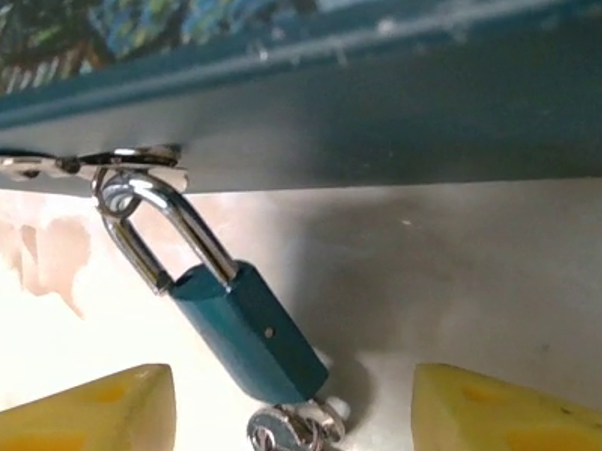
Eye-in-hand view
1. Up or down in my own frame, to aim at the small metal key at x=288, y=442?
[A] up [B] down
[B] down
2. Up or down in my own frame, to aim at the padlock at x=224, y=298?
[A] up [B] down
[A] up
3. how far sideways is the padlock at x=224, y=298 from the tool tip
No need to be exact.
1 centimetre left.
